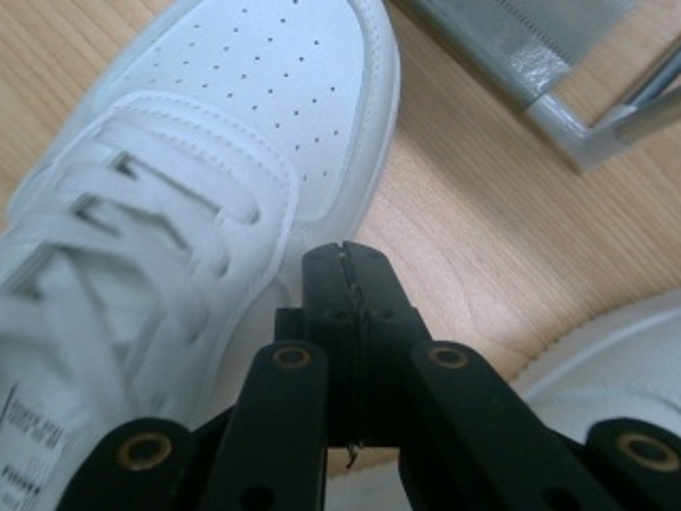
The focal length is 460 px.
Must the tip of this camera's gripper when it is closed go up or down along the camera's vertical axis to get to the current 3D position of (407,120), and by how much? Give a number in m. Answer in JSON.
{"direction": "up", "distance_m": 0.062}

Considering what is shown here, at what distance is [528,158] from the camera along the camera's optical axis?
0.643ft

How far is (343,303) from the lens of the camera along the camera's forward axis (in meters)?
0.089

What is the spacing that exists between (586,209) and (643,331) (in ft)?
0.186

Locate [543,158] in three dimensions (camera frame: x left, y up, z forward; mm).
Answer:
(-83, 40, 197)

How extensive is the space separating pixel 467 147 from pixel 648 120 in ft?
0.197

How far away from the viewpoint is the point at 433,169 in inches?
7.56

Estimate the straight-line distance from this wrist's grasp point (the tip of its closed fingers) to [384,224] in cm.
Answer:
8.0

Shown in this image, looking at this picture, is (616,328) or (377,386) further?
(616,328)

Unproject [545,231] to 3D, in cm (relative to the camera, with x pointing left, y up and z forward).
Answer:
(-8.2, 1.0, 19.3)

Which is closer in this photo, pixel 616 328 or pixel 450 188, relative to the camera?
pixel 616 328

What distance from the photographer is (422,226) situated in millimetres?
189

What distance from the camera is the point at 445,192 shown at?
19.1 cm

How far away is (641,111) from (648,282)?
73 millimetres

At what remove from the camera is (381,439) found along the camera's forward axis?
0.267ft

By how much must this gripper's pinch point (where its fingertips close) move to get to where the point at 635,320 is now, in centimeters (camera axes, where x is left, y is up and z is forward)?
(-10.1, -1.6, 5.3)

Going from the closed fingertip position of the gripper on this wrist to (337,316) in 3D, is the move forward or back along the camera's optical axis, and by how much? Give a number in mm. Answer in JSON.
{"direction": "back", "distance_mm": 28}

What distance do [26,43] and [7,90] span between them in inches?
0.86

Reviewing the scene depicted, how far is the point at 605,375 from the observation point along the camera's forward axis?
0.143 meters

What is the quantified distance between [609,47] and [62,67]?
9.05 inches

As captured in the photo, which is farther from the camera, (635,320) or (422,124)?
(422,124)

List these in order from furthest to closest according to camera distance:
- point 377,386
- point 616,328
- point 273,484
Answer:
point 616,328 > point 377,386 > point 273,484

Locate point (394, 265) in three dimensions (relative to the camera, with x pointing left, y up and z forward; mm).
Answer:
(-21, -4, 186)

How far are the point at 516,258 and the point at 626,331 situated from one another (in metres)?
0.046

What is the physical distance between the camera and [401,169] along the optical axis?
191 mm

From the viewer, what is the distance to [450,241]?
0.622ft

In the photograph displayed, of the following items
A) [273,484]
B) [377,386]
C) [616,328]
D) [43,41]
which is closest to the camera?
[273,484]
